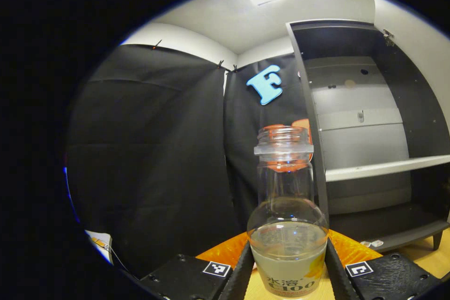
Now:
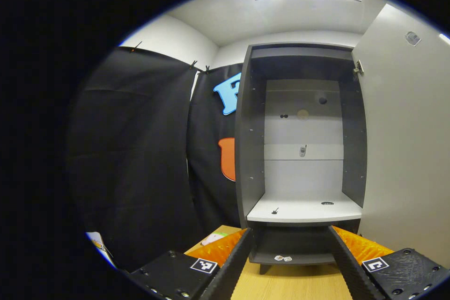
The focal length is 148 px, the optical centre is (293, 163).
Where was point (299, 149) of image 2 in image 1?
[356, 115]
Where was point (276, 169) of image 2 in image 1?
[337, 139]
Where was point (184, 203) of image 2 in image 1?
[221, 202]
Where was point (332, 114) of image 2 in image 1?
[377, 82]
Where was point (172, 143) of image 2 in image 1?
[207, 135]
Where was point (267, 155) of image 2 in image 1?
[323, 126]
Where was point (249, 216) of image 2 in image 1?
[328, 174]
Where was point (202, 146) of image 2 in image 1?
[242, 138]
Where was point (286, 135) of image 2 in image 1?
[339, 104]
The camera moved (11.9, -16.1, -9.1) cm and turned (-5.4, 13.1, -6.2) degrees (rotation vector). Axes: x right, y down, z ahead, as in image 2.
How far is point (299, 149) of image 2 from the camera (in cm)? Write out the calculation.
In image 1: (356, 115)
Lens distortion: too large to triangulate
Depth ≈ 60.1 cm
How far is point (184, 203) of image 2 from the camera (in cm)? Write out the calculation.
In image 1: (221, 202)
Lens distortion: too large to triangulate
Depth ≈ 72.2 cm
